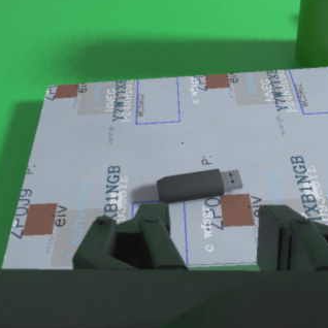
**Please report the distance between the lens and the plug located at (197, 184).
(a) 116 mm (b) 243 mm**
(b)

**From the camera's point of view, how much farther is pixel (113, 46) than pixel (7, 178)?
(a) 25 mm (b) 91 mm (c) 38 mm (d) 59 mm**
(b)

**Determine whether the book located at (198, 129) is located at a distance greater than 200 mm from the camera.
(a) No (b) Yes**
(b)

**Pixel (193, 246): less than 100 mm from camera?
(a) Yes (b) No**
(b)

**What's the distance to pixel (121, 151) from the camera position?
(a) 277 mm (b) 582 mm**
(a)

